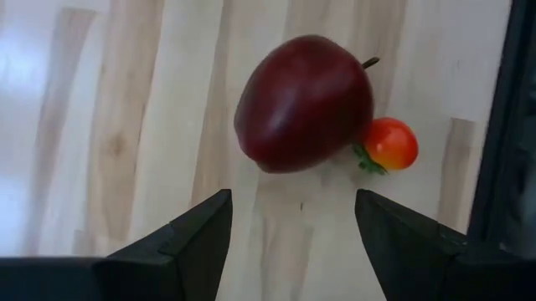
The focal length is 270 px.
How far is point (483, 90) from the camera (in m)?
0.175
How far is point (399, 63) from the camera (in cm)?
18.1
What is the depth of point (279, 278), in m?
0.192
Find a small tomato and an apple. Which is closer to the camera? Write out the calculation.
Small tomato: pixel (391, 143), depth ≈ 15.2 cm
Apple: pixel (303, 102), depth ≈ 12.5 cm
Comparison: 12.5 < 15.2
Closer to the camera: apple
